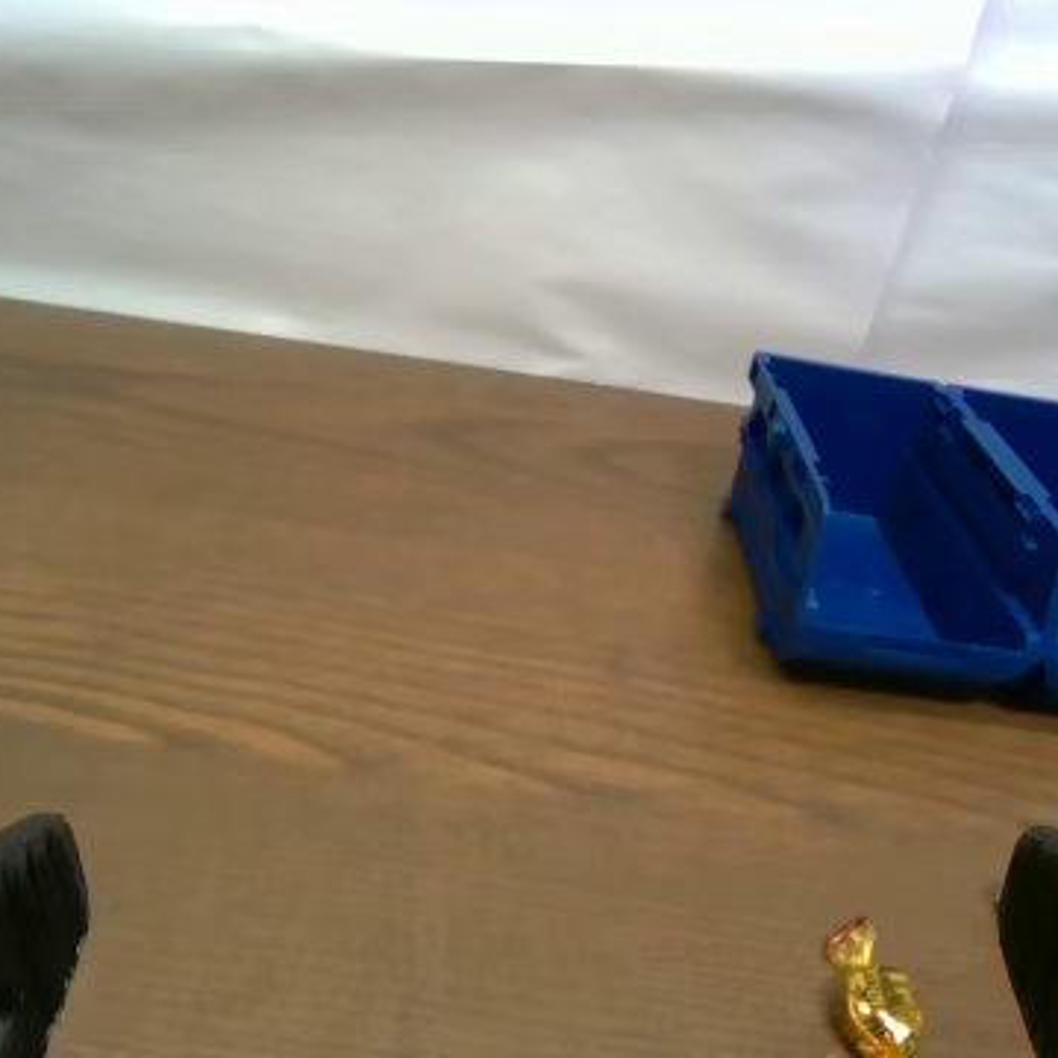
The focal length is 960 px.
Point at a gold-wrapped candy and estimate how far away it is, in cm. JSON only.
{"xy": [874, 1009], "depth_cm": 26.0}
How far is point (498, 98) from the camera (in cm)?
52.9
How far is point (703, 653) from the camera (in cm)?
40.1
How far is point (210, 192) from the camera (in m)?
0.57
